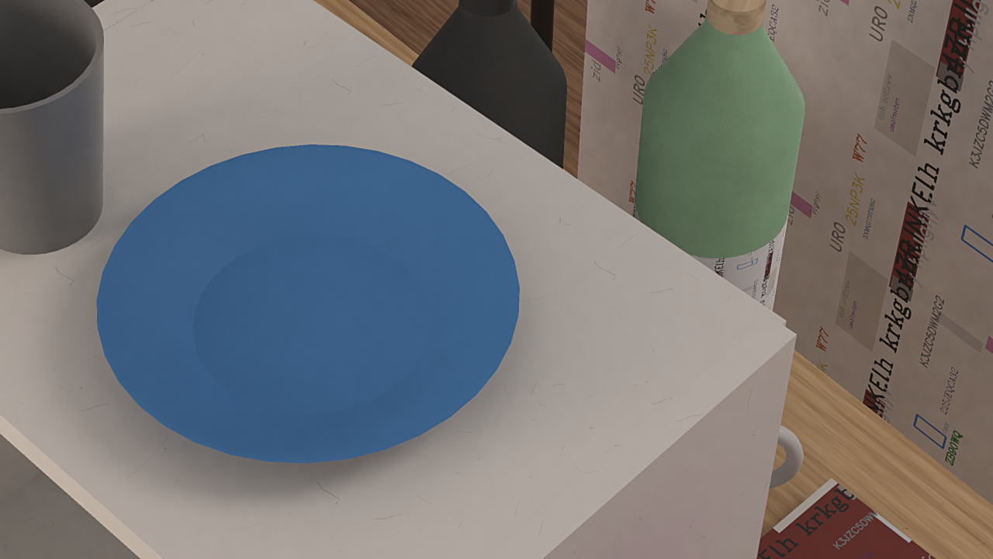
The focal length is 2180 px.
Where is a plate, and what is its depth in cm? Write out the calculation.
Pixel: (308, 303)
Opposite edges: (97, 303), (518, 303)
Apparent size = 518 - 97 = 421 px
Physical size ≈ 18.5 cm
Distance from the camera = focal length * physical size / apparent size = 2180 * 18.5 / 421 = 95.8 cm
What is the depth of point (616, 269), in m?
1.008
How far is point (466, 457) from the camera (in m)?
0.935
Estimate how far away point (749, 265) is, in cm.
122.6
